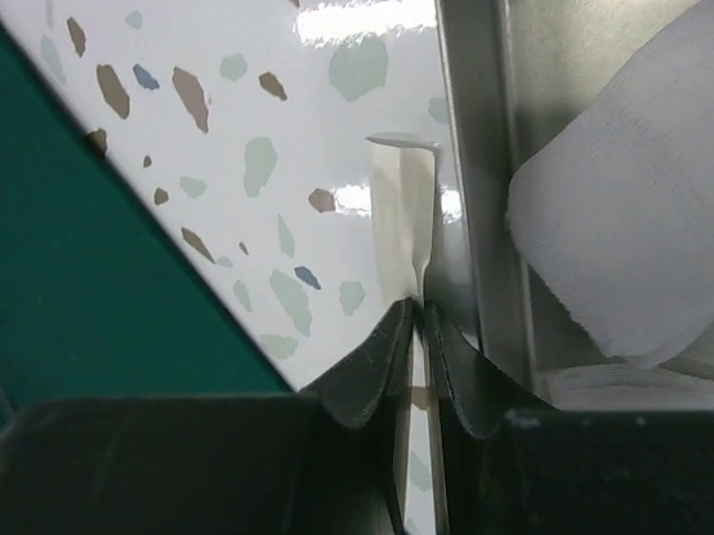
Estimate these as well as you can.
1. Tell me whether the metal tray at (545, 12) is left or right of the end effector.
Right.
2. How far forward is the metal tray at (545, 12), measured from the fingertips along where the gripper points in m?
0.020 meters.
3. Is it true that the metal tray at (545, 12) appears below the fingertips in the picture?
No.
